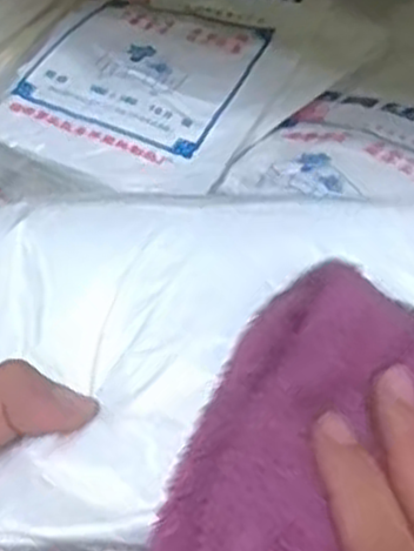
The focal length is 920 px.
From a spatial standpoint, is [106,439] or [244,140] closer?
[106,439]

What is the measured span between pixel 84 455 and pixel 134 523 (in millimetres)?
34

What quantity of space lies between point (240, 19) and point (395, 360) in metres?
0.630

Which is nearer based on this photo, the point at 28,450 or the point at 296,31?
the point at 28,450

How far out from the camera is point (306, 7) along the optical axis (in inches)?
34.13

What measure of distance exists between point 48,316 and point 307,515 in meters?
0.137

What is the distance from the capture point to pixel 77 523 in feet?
0.979

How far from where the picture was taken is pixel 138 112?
78.5cm

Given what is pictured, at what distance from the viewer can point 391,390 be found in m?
0.302

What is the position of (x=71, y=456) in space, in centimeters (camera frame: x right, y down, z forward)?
(-4.6, 6.0, 32.1)

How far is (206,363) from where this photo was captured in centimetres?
31.9

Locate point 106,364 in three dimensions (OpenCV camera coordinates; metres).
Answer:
(-0.037, 0.032, 0.344)

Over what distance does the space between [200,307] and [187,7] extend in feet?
2.045

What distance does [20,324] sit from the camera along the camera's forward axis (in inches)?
14.23

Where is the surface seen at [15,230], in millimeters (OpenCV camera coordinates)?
(-80, -19, 384)

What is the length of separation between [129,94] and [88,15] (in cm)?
13.7

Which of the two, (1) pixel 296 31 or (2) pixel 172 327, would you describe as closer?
(2) pixel 172 327

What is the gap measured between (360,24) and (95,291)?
587mm

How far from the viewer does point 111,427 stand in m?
0.323

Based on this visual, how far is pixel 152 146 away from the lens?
769 mm

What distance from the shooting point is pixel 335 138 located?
783mm
